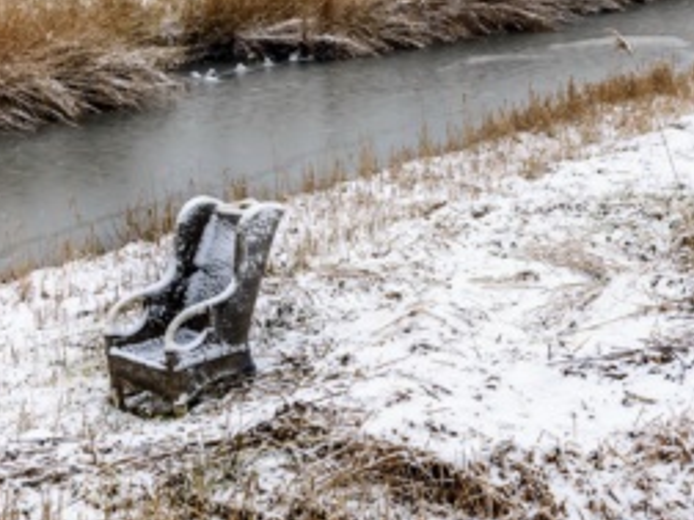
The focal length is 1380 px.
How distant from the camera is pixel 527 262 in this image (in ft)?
23.2

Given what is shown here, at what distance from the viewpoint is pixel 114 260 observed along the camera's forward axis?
7.67 meters

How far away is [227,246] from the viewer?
570 centimetres

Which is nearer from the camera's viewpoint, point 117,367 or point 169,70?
point 117,367

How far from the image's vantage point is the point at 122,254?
7.77 metres

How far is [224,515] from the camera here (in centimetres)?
482

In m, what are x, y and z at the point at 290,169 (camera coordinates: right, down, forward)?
(-0.43, -0.70, 10.67)

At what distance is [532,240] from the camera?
743cm

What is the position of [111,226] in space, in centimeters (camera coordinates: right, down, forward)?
(-154, -22, 918)

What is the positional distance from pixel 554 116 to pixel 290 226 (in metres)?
3.82

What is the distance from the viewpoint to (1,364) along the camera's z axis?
20.3 ft

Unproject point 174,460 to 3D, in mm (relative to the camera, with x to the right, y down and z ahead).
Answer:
(-627, 738, 5117)

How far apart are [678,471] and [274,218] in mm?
1893

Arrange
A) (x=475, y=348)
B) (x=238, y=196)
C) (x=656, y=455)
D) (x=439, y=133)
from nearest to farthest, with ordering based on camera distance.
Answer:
(x=656, y=455)
(x=475, y=348)
(x=238, y=196)
(x=439, y=133)

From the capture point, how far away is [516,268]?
22.9 feet

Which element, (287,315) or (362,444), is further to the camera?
(287,315)

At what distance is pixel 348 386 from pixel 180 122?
7.56m

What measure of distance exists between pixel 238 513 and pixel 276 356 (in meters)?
1.32

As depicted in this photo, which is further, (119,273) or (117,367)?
(119,273)

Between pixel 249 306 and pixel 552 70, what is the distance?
31.6ft

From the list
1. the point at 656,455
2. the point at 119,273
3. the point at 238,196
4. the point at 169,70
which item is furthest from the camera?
the point at 169,70

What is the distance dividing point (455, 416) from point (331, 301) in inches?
60.3

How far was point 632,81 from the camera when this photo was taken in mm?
12498
